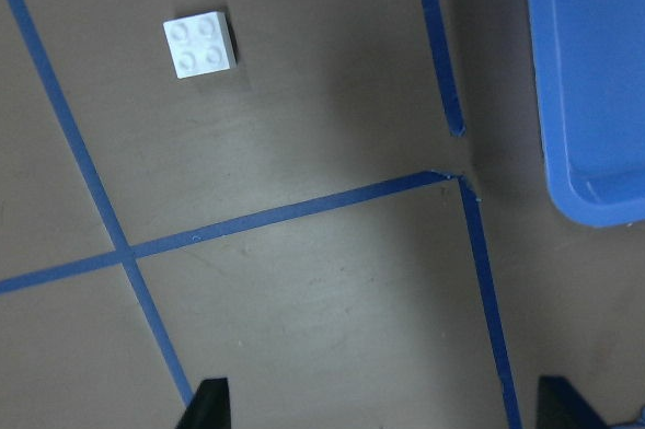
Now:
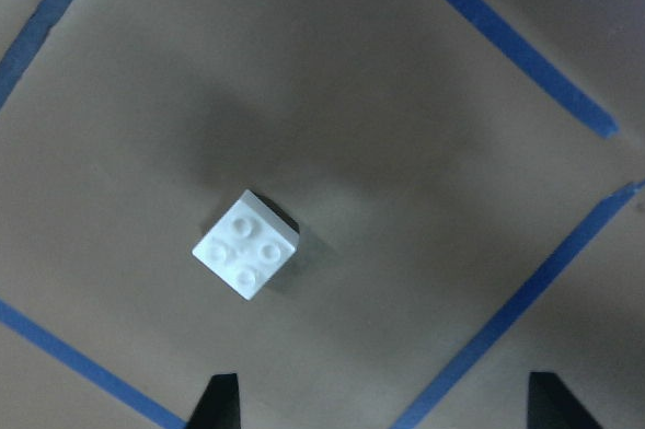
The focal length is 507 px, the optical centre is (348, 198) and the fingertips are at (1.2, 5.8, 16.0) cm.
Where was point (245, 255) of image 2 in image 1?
[195, 49]
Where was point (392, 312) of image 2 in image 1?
[261, 152]
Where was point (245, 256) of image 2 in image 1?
[195, 49]
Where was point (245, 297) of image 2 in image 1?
[178, 75]
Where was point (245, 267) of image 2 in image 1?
[190, 56]
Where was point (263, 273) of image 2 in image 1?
[199, 67]
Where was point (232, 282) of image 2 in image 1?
[176, 60]
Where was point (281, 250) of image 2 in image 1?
[220, 61]
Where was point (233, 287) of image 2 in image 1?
[174, 64]
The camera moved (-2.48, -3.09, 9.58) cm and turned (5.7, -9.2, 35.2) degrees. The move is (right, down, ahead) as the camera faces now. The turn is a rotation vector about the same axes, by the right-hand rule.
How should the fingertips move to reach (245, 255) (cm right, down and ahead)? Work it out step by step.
Same point in image 1: (195, 49)
Lens distortion: small
Without the rotation = (195, 49) rotated by (-5.7, 9.2, -35.2) degrees = (238, 189)
Shift in y = 189 - 255 = -66 px
Pixels from centre = 189 - 198 = -9 px
Depth = (focal length * move down - pixels from centre * move ahead) / shift = (507 * (-3.09) - (-9) * 9.58) / (-66) = (-1566.63 - (-86.22)) / (-66) = -1480.41 / (-66) = 22.4 cm
Right of the camera = (x - centre x) * depth / focal length = (245 - 348) * 22.4 / 507 = -4.6 cm
Down from the camera = (y - centre y) * depth / focal length = (255 - 198) * 22.4 / 507 = 2.5 cm
From the fingertips = (right, down, depth) - fingertips = (-4.6, 2.5, 22.4) - (1.2, 5.8, 16.0) = (-5.8, -3.3, 6.4) cm
Would closing now pinch that exact spot? no
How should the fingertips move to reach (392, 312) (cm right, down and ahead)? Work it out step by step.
Same point in image 1: (261, 152)
Lens distortion: small
Without the rotation = (261, 152) rotated by (-5.7, 9.2, -35.2) degrees = (343, 233)
Shift in y = 233 - 312 = -79 px
Pixels from centre = 233 - 198 = 35 px
Depth = (focal length * move down - pixels from centre * move ahead) / shift = (507 * (-3.09) - 35 * 9.58) / (-79) = (-1566.63 - 335.3) / (-79) = -1901.93 / (-79) = 24.1 cm
Right of the camera = (x - centre x) * depth / focal length = (392 - 348) * 24.1 / 507 = 2.1 cm
Down from the camera = (y - centre y) * depth / focal length = (312 - 198) * 24.1 / 507 = 5.4 cm
From the fingertips = (right, down, depth) - fingertips = (2.1, 5.4, 24.1) - (1.2, 5.8, 16.0) = (0.9, -0.4, 8.1) cm
Would closing now pinch that exact spot? no
